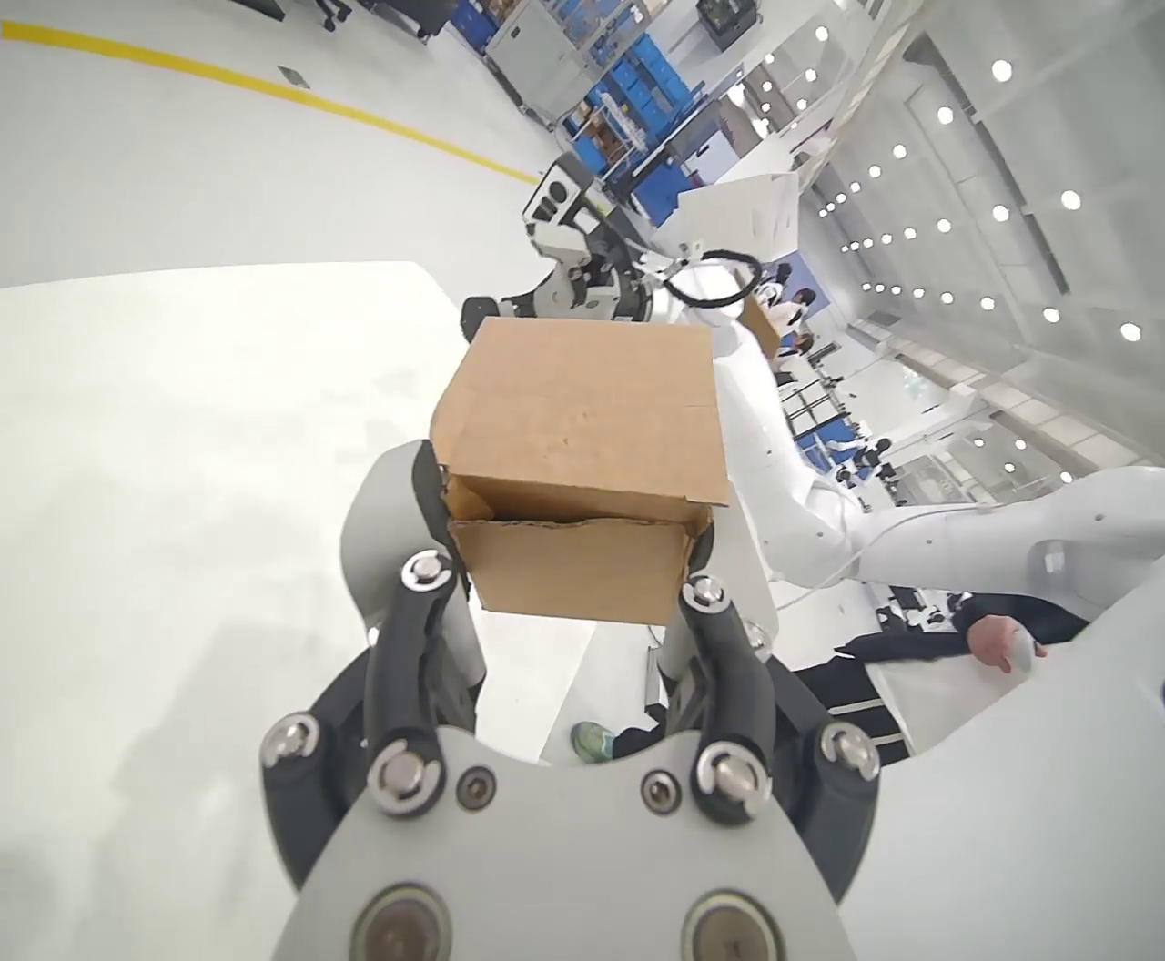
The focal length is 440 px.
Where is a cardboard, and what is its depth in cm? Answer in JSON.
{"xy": [580, 449], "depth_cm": 11.2}
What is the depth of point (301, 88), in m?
1.881
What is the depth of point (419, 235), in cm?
207.1
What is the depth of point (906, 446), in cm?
655.0
